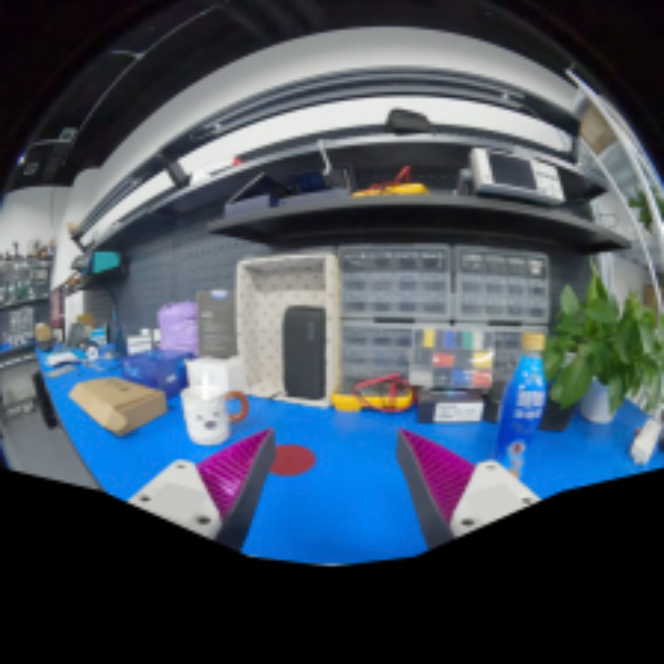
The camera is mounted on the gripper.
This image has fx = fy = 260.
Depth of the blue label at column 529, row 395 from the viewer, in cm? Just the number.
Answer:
22.0
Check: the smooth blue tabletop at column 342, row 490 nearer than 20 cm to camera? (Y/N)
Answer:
N
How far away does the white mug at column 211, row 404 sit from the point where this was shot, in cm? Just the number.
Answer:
38.5
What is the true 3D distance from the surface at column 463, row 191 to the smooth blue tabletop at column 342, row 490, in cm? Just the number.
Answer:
60.7
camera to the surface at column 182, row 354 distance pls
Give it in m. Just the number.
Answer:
0.652
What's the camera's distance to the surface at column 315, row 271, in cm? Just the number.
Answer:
63.5
